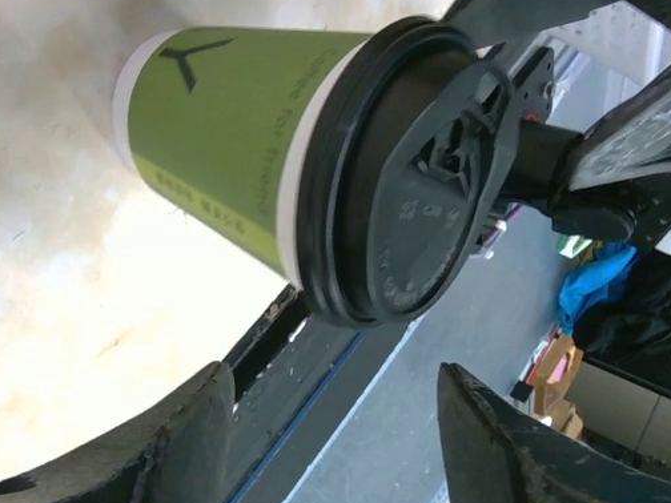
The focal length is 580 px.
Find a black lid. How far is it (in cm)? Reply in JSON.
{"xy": [412, 149], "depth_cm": 13.9}
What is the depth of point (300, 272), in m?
0.149
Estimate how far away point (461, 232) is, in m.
0.181
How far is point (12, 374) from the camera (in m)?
0.215
